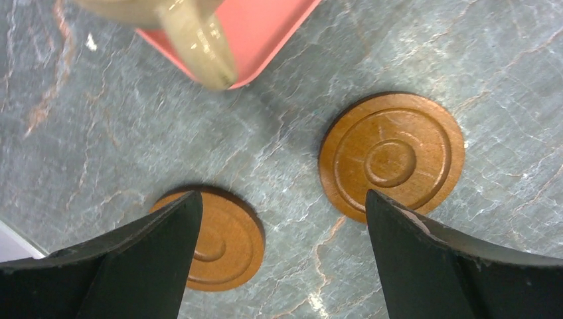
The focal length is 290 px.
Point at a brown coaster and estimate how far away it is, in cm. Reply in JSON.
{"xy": [394, 151], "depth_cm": 22.0}
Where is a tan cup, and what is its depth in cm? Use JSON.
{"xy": [186, 19], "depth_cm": 12.3}
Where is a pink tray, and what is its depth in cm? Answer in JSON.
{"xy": [261, 22], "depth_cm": 19.2}
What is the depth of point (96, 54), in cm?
20.5
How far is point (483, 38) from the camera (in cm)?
19.3
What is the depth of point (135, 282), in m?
0.083
